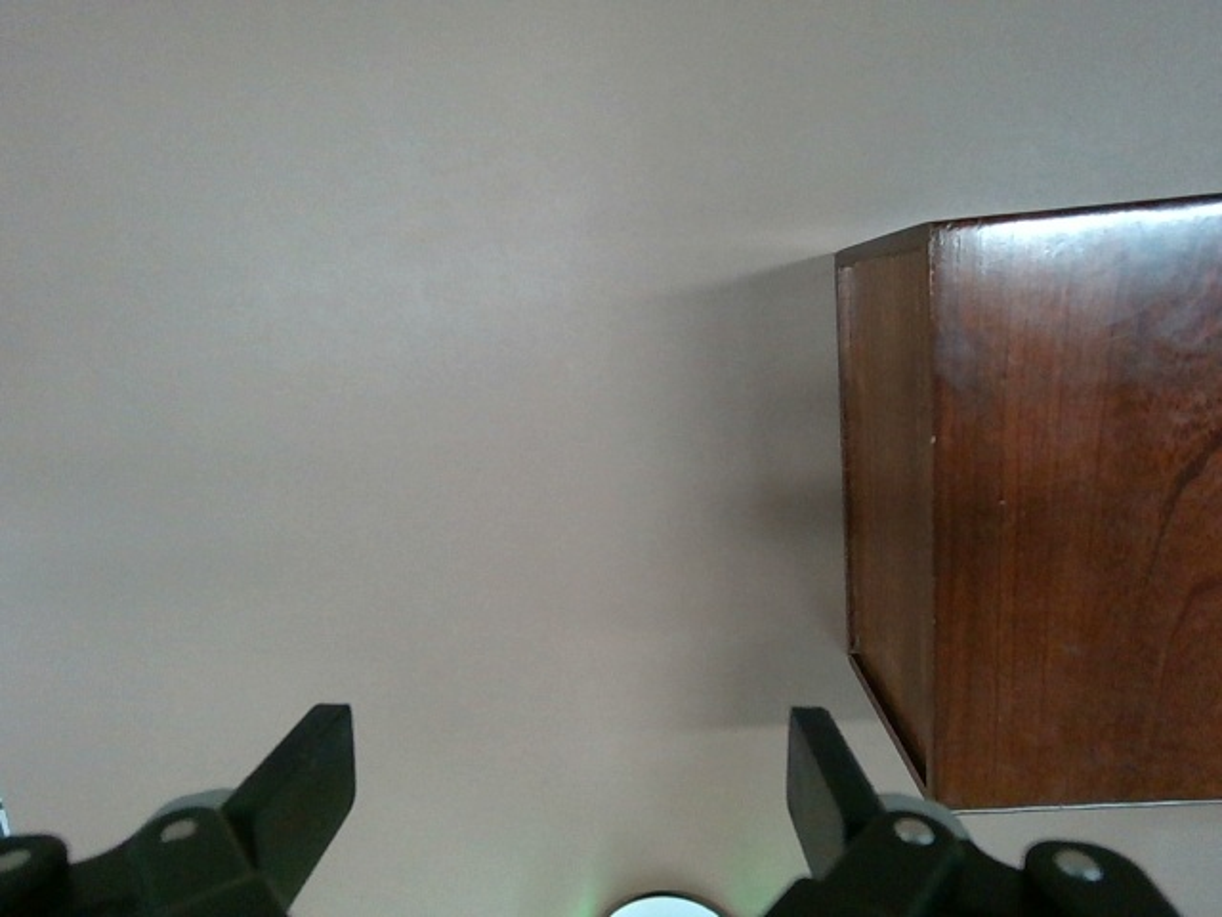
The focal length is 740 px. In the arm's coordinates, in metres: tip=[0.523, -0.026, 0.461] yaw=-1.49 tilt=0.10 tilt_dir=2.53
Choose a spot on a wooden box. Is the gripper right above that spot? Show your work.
Wooden box: at (1033, 354)
Spot straight below the gripper: (641, 448)
Gap right in the image ≈ 0.214 m
Gap up in the image ≈ 0.078 m
Image right, in the arm's axes = (cos(yaw), sin(yaw)) = (cos(-1.49), sin(-1.49)) = (0.081, -0.997)
Image up, in the arm's axes = (-sin(yaw), cos(yaw)) = (0.997, 0.081)
Move = gap right × image right + gap up × image up = 0.214 × (0.081, -0.997) + 0.078 × (0.997, 0.081) = (0.095, -0.207) m
Goal = tip + move = (0.523, -0.026) + (0.095, -0.207) = (0.618, -0.233) m
Length of the move = √(0.095² + (-0.207)²) = 0.228 m
Lined up (within 0.02 m)? 0.228 ≥ 0.02, so no
